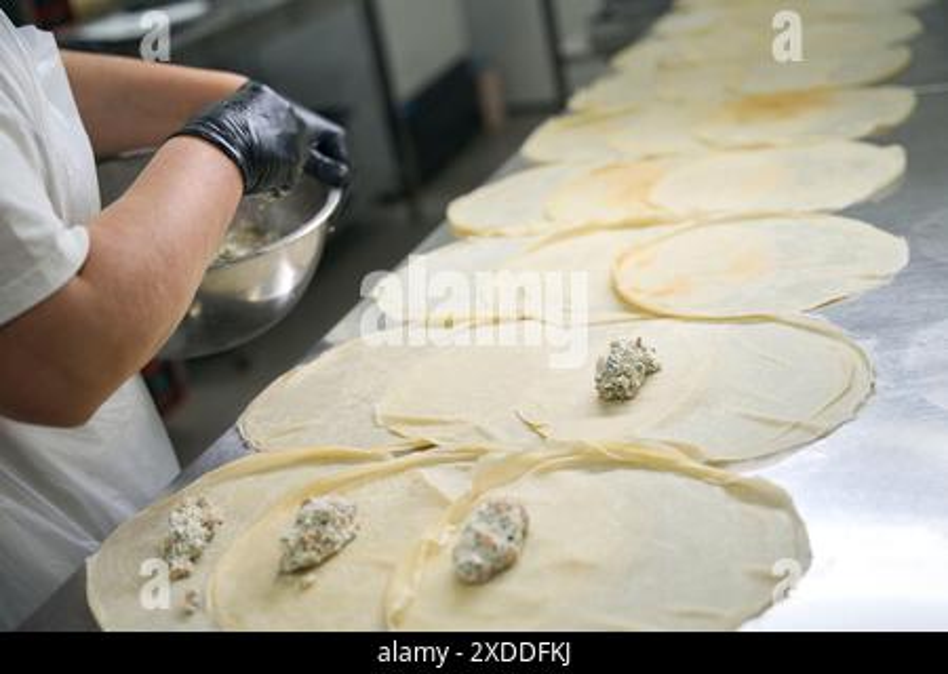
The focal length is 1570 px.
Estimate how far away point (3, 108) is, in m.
1.44
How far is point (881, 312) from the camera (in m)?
1.58
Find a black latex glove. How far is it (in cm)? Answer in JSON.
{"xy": [272, 140], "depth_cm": 160.7}
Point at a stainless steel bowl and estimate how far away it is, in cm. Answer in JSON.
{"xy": [251, 274], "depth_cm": 168.3}
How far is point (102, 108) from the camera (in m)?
1.78
